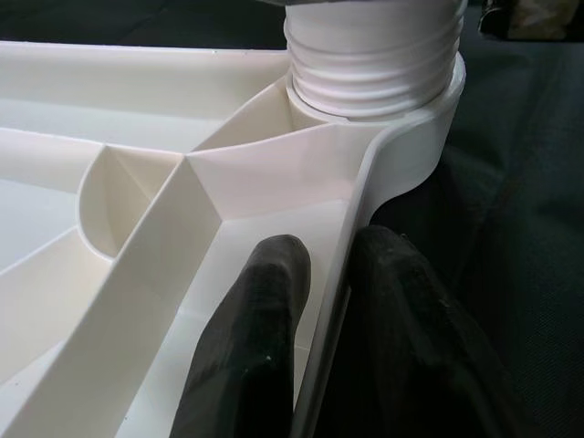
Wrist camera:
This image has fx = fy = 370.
**Question:** In terms of depth, which comes first from the camera: the surface at (x=297, y=254) or the surface at (x=535, y=101)?
**Answer:** The surface at (x=297, y=254)

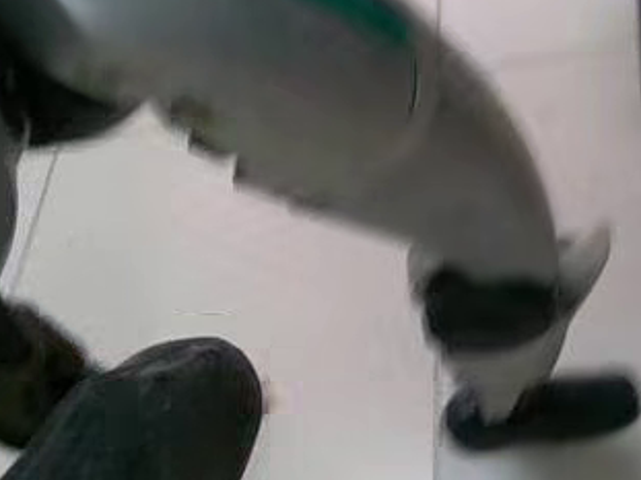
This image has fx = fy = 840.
**Question:** In terms of depth, which comes first from the camera: the surface at (x=530, y=260) or the surface at (x=116, y=446)?
**Answer:** The surface at (x=116, y=446)

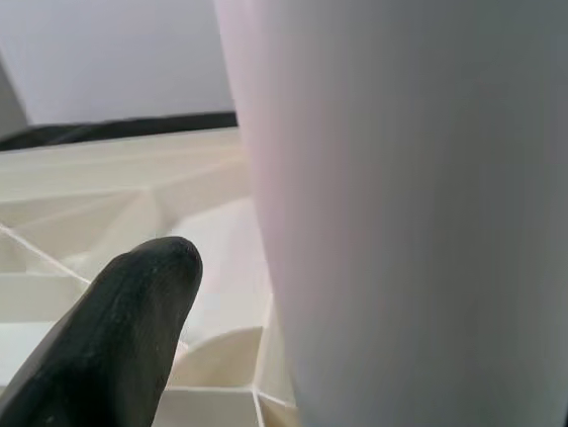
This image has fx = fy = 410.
**Question:** In terms of depth, which comes first from the camera: the surface at (x=150, y=311) or the surface at (x=358, y=90)?
**Answer:** The surface at (x=358, y=90)

